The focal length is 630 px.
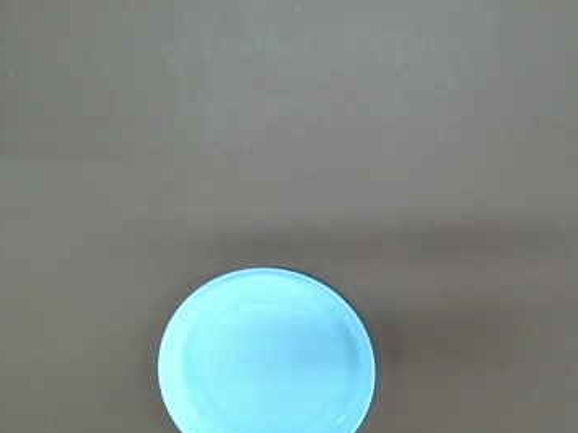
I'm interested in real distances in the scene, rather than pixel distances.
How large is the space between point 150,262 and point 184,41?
7.31 inches

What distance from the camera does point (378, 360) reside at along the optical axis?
54.1 centimetres

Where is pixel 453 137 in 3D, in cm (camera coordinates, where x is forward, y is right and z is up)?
(50.9, 13.4, 6.4)

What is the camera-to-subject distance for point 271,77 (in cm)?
51.7

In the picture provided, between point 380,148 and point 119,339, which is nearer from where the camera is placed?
point 380,148

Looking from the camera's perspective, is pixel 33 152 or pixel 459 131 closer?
pixel 459 131

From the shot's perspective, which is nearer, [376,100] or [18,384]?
[376,100]

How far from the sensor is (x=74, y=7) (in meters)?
0.524

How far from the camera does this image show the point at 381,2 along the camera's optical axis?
0.501m

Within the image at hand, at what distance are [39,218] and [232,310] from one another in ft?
0.592

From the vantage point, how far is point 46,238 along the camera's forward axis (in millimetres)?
552

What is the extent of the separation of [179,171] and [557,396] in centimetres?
37.9

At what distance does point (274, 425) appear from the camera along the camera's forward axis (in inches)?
21.80

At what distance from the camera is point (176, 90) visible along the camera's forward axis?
0.526m

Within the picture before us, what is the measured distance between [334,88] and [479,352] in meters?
0.255

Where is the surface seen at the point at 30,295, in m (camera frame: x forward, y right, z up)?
(0.561, -0.224, -0.069)

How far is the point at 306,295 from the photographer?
534mm

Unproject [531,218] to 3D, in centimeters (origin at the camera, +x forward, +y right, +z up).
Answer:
(51.1, 20.2, -0.2)

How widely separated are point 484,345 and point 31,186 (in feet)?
1.340

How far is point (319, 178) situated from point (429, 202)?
0.304ft

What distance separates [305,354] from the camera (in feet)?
1.780
